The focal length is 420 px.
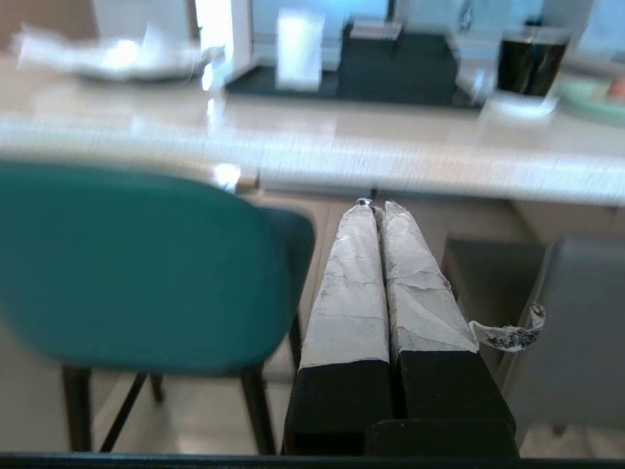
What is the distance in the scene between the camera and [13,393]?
2.816ft

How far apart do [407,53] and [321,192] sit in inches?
70.59

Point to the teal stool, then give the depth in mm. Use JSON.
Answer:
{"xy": [103, 267], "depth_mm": 452}

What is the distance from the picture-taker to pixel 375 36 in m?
0.633

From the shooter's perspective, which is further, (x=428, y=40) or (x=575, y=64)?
(x=575, y=64)

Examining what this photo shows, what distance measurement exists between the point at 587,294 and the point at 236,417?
97.2cm

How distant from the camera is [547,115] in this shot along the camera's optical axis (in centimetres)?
53.2

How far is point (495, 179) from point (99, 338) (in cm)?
49.9

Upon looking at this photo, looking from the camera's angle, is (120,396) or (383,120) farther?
(120,396)

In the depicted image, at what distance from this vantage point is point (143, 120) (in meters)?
0.451

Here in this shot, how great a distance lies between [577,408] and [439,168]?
0.342 m

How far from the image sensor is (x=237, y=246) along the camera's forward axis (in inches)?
17.47

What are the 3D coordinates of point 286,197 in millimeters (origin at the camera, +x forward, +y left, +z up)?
(2337, 134, 205)

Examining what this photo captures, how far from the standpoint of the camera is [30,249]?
442 mm

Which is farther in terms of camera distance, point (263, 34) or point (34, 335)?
point (263, 34)

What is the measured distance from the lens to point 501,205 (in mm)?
2254

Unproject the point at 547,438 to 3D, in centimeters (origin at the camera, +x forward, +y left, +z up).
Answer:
(106.2, -62.6, -54.3)

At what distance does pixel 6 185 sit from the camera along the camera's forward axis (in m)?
0.393
